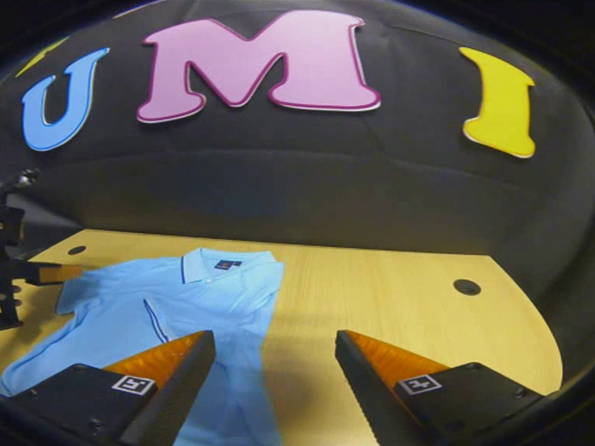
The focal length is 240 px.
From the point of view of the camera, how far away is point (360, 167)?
37.9 centimetres

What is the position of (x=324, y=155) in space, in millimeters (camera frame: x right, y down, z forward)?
(46, -128, 370)

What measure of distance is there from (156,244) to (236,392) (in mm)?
468

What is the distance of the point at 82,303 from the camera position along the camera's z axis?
24.5 cm

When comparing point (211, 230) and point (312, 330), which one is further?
point (211, 230)

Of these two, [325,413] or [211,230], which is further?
[211,230]

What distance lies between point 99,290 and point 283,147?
44.5 cm

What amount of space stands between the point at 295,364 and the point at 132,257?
0.454m

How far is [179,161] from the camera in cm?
39.2

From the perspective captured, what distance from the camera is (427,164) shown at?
350 millimetres

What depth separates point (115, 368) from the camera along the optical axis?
0.195ft

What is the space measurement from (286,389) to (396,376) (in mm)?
184

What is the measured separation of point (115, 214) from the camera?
0.487m

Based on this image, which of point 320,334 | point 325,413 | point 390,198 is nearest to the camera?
point 325,413

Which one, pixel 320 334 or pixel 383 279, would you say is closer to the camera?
pixel 320 334

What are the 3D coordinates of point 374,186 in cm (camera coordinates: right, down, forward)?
(14.0, -7.7, 40.4)

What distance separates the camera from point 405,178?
37.8 centimetres

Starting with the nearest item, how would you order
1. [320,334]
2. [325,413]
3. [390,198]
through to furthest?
[325,413] → [320,334] → [390,198]

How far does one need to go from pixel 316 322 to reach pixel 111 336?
31.0 cm

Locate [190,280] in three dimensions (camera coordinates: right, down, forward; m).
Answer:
(-0.192, 0.114, 0.378)

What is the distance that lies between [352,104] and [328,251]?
0.355m

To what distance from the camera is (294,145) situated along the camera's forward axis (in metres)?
0.362

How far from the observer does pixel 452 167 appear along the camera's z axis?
0.340 m
